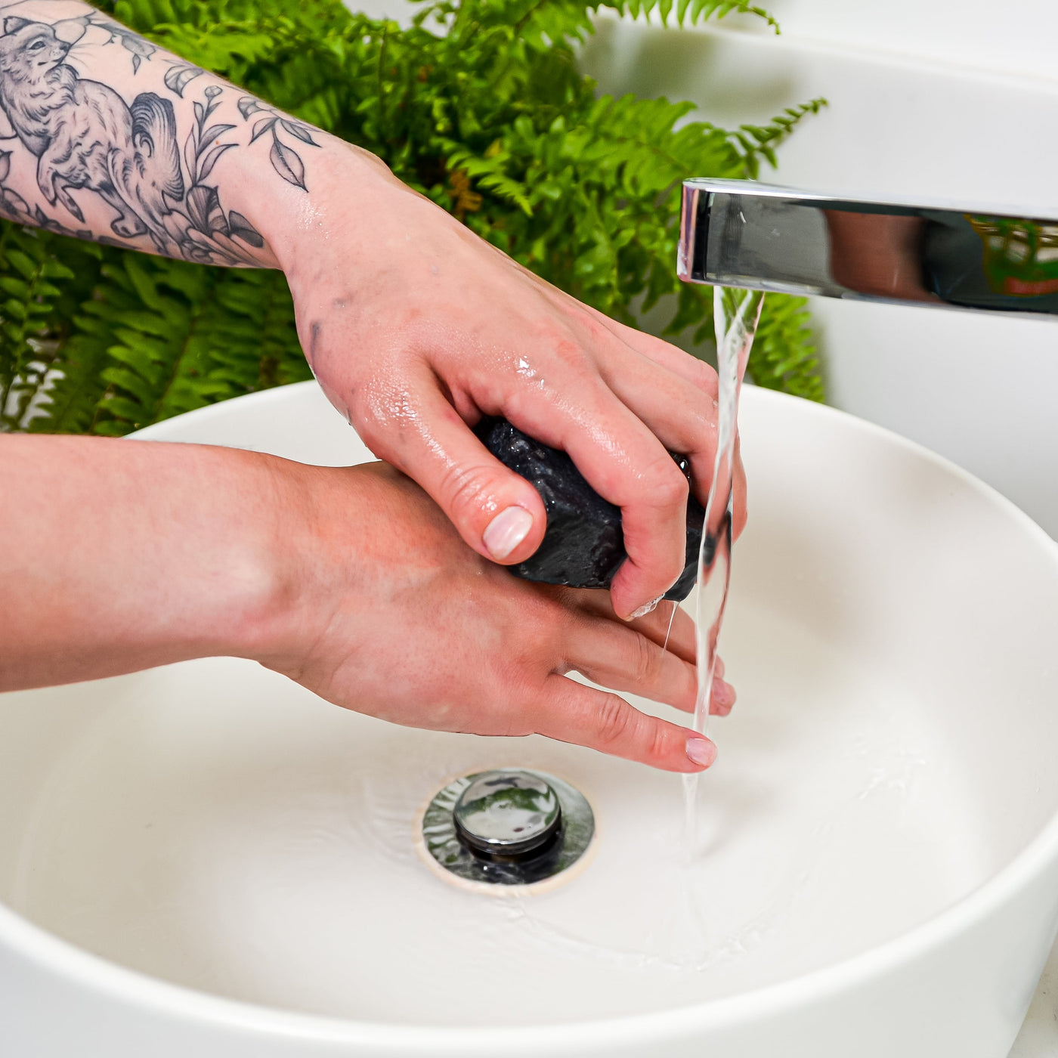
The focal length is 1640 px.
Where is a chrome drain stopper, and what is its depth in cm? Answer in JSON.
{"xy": [507, 827], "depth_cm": 56.5}
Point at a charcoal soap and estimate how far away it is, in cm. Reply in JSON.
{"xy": [578, 515], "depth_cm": 50.9}
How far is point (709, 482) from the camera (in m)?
0.551
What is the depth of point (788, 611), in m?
0.668
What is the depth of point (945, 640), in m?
0.602
